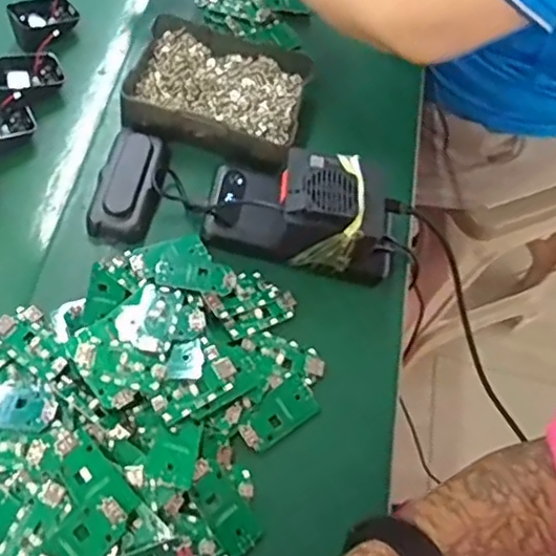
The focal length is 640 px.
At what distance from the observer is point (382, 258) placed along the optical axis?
0.549 m

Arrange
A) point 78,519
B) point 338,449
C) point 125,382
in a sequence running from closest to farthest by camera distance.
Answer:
1. point 78,519
2. point 125,382
3. point 338,449

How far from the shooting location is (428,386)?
124.4 cm

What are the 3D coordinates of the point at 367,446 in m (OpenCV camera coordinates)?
(0.062, 0.122, 0.515)

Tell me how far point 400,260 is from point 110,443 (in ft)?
0.925

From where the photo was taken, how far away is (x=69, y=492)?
1.365 ft

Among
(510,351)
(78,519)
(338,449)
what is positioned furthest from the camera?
(510,351)

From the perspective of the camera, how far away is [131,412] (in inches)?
18.27

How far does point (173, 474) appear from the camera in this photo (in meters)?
0.442

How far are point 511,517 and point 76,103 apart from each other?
0.491m

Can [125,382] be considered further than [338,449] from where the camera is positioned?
No

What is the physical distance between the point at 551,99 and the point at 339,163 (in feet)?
1.098

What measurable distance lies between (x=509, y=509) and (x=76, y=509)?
0.252 m

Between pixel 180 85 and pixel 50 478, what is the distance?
1.199 feet

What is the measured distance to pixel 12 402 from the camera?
0.445 metres

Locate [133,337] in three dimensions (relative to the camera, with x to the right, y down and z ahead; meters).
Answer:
(-0.107, 0.043, 0.468)

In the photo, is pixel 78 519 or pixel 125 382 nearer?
pixel 78 519

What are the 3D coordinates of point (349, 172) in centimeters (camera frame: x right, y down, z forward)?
(5.4, -8.5, 51.5)

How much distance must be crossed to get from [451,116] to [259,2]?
25.8 centimetres

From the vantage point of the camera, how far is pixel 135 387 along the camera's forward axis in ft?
1.498

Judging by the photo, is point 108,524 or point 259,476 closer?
point 108,524

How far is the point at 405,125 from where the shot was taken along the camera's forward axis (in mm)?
677

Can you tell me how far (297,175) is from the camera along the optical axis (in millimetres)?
508
